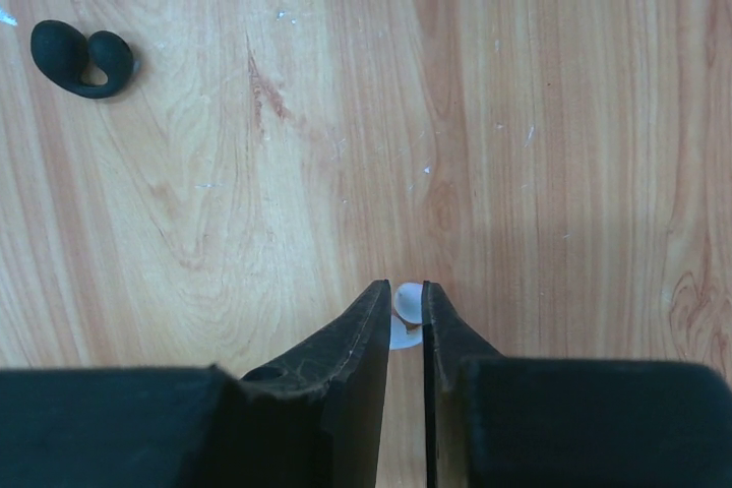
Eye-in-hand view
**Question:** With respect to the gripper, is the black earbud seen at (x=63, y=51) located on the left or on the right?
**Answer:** left

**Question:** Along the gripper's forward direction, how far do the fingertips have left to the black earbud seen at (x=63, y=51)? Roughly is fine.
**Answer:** 2in

